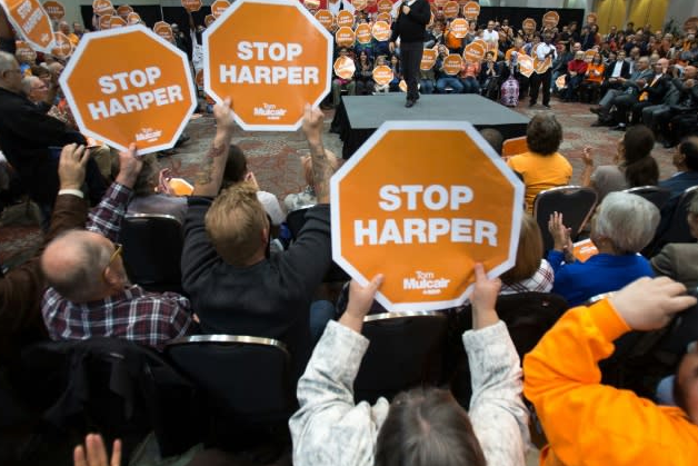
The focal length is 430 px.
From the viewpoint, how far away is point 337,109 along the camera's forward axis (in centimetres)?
774

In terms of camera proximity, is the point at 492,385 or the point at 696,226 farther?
the point at 696,226

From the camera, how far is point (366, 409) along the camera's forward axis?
2.78ft

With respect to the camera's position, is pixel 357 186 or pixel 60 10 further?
pixel 60 10

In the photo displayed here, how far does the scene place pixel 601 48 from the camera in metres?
12.0

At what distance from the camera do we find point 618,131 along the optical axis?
25.5ft

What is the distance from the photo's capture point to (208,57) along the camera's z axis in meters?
1.57

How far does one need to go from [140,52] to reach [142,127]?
0.28m

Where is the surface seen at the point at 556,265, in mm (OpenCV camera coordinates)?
(1084, 167, 2156)

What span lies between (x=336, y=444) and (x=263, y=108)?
1.26m

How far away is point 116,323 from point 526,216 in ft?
5.02

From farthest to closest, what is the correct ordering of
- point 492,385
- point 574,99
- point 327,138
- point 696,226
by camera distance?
point 574,99, point 327,138, point 696,226, point 492,385

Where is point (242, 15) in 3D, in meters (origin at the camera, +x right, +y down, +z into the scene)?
(-0.37, -0.78, 1.54)

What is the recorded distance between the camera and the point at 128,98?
1.70m

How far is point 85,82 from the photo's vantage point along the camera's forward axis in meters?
1.64

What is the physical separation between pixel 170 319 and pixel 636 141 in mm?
3099

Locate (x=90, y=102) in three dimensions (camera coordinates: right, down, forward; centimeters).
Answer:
(-96, -49, 166)

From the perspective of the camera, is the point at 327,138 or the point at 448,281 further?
the point at 327,138

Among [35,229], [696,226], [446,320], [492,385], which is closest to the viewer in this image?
[492,385]

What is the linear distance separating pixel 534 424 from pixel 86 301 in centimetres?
192

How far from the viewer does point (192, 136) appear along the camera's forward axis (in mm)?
7573

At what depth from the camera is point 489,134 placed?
333 centimetres

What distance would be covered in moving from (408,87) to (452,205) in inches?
237
